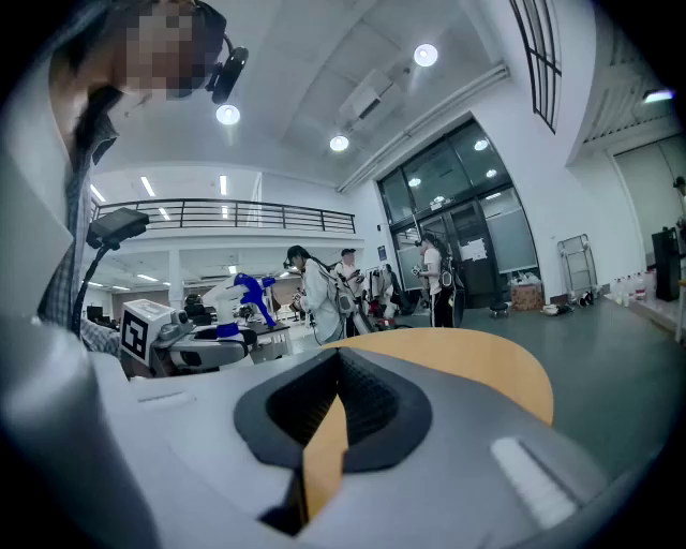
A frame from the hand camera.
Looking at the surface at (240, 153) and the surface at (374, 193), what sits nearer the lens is the surface at (240, 153).
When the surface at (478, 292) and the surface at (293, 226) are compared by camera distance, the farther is the surface at (293, 226).
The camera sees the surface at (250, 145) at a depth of 2.78 metres.
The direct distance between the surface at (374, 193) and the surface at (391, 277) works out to 2.22 metres.
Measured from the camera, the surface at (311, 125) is 2.84 metres away.
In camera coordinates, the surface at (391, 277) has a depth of 3.76 metres.
